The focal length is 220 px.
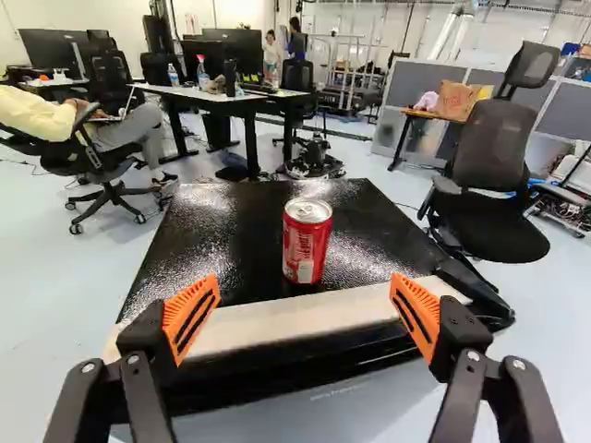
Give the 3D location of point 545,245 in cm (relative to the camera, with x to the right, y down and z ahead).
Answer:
(117.3, 7.5, 104.6)

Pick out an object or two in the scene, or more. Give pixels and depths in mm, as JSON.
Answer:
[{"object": "red can", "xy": [308, 245], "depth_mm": 253}, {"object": "black chair", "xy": [491, 153], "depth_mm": 1191}, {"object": "fridge", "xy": [213, 239], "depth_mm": 350}]

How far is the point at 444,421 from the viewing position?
0.080 meters

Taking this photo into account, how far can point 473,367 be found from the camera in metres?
0.099

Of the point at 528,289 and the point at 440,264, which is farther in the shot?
the point at 528,289

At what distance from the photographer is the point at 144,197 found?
194.3cm

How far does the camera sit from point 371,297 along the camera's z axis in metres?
0.284

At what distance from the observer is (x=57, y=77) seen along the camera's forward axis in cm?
216.6

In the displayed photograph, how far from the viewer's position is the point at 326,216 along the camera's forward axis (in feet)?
0.811

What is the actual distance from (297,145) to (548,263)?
295.3 centimetres

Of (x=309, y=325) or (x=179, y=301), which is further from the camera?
(x=309, y=325)

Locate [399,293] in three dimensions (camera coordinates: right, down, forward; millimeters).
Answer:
(71, 47, 165)

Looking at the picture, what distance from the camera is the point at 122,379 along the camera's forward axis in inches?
3.74

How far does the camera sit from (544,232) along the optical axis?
6.594 feet

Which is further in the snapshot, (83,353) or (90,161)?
(90,161)

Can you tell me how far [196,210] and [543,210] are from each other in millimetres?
3201

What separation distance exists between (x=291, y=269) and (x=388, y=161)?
11.060ft

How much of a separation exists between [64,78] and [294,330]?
3620mm
